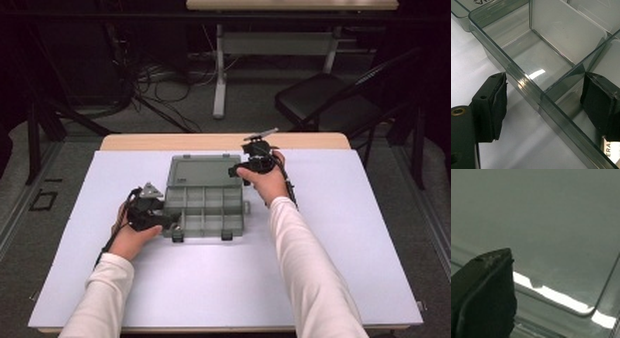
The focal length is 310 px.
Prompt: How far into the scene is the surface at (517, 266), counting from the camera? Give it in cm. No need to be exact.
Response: 18 centimetres

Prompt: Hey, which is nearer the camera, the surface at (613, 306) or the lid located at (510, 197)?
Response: the surface at (613, 306)

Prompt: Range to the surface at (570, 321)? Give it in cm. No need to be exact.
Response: 16 centimetres

